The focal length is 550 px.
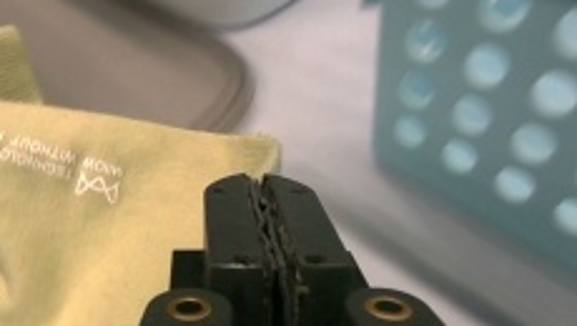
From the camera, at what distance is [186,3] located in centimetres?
22.2

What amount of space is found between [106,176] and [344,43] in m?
0.121

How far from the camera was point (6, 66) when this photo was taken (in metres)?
0.168

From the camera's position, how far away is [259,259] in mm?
76

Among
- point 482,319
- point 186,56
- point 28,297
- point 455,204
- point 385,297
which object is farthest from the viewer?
point 186,56

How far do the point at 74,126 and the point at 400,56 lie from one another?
0.275 ft

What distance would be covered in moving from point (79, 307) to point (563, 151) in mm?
115

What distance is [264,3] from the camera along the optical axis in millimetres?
225

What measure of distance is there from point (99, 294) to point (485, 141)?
10.1 centimetres

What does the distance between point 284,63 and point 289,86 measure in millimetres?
13

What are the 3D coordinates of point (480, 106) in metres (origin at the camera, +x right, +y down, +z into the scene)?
(0.044, -0.013, 0.136)

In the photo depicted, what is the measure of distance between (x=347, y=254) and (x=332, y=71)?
140 millimetres

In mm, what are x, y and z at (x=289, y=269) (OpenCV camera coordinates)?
(0, 15, 78)

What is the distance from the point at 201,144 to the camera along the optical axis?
13.5cm

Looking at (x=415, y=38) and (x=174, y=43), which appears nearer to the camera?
(x=415, y=38)

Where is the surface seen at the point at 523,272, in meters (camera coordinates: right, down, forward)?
(0.061, 0.029, 0.153)

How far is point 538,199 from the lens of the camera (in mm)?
142

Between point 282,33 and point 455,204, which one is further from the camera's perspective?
point 282,33

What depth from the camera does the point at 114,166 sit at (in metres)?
0.133

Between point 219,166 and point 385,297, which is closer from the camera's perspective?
point 385,297

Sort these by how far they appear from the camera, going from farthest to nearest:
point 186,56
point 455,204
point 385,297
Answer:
point 186,56 > point 455,204 > point 385,297

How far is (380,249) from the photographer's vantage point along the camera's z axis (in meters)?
0.158

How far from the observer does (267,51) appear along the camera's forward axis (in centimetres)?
22.0
